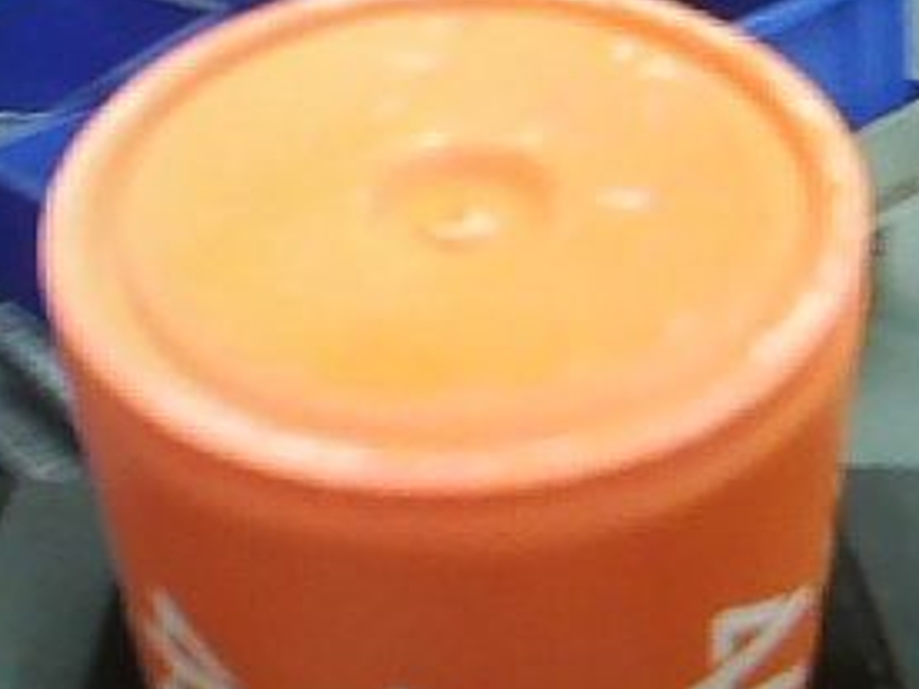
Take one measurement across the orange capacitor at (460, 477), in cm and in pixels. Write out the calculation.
Real span ≈ 3.8 cm
Edges: (94, 477), (837, 477)
Span in the image = 837 - 94 = 743 px
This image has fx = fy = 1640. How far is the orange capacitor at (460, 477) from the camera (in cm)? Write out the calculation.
Depth = focal length * real span / span in the image = 1640 * 3.8 / 743 = 8.4 cm
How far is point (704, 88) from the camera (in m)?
0.094
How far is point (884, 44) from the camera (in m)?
1.601
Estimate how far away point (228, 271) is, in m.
0.084
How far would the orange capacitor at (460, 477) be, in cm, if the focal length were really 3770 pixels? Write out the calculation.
Depth = focal length * real span / span in the image = 3770 * 3.8 / 743 = 19.3 cm
